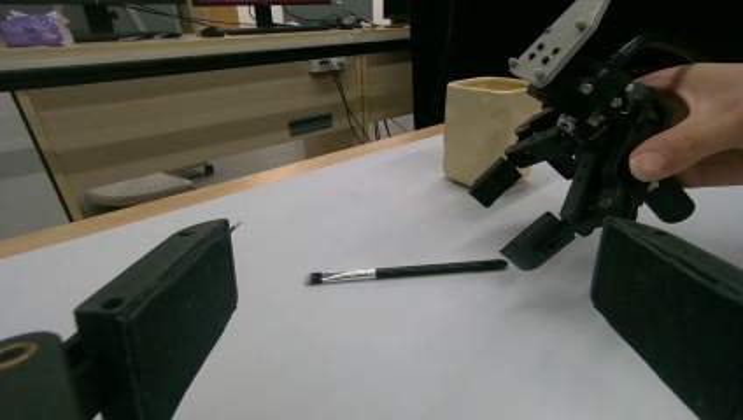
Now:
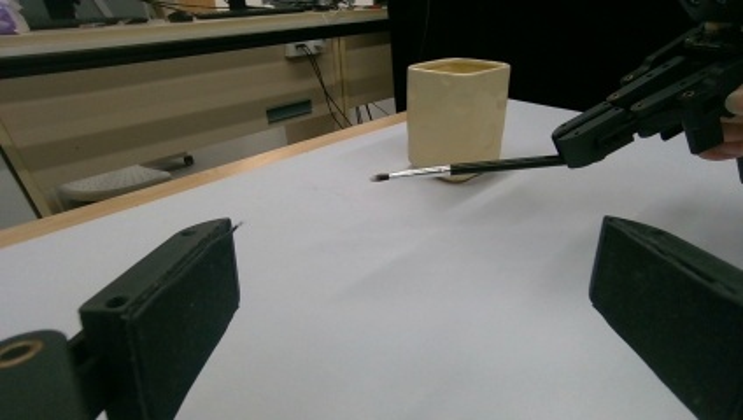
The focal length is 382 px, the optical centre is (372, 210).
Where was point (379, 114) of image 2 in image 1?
[396, 130]
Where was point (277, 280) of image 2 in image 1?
[329, 276]
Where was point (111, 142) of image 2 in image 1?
[141, 149]
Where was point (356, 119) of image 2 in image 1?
[374, 134]
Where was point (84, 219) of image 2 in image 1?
[139, 217]
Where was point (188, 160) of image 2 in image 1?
[208, 169]
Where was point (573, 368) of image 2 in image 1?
[617, 363]
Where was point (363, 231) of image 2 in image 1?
[405, 235]
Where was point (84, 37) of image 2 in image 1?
[126, 50]
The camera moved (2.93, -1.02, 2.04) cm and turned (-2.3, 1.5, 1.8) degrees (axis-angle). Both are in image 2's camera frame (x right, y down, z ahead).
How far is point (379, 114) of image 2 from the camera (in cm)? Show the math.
Match in image 1: (396, 130)
Lens distortion: small
Corrected for the turn = (396, 130) rotated by (2.3, -1.5, -1.8) degrees = (383, 113)
Parallax in x = 383 - 379 = 4 px, too small to triangulate
Depth by eye ≈ 201.7 cm
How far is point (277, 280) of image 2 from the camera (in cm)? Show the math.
Match in image 1: (329, 276)
Lens distortion: small
Corrected for the turn = (329, 276) rotated by (2.3, -1.5, -1.8) degrees = (321, 262)
Parallax in x = 321 - 277 = 44 px
Pixels from centre = 321 - 372 = -51 px
Depth = (focal length × move right - pixels from centre × move ahead) / parallax = (382 × 2.93 - (-51) × 2.04) / 44 = (1119.26 - (-104.04)) / 44 = 1223.3 / 44 = 27.8 cm
